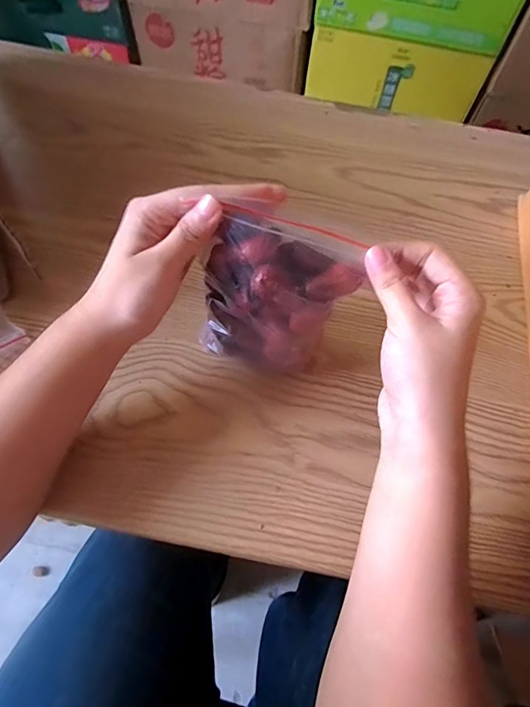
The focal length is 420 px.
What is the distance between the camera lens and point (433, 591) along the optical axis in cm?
23.2

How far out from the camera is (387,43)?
3.113 feet

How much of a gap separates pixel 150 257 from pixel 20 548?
3.341 ft

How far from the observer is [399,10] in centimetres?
89.6

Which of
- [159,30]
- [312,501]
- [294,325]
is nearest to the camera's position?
[294,325]

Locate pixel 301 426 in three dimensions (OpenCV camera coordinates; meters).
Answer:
(0.033, 0.066, 0.376)

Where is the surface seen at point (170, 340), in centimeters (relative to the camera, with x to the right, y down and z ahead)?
(-9.1, -1.1, 40.8)

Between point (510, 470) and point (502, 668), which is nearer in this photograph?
point (510, 470)

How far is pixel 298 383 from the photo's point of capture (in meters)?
0.39

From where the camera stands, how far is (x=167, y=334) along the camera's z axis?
1.354 ft

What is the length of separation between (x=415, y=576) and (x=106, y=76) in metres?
0.71

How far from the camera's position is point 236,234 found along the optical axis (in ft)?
0.89

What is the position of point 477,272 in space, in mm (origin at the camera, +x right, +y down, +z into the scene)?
(238, -90, 477)

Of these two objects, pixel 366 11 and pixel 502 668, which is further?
pixel 366 11

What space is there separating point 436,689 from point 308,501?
15.1cm

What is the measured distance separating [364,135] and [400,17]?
0.55m

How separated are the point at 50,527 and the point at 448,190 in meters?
1.08

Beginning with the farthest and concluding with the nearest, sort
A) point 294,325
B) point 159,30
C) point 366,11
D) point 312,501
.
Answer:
point 159,30
point 366,11
point 312,501
point 294,325

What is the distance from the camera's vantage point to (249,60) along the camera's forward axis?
1.04 meters

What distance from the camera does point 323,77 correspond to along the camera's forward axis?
3.404 feet

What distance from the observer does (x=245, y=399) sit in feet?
1.25

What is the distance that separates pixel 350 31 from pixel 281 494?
1.03 metres
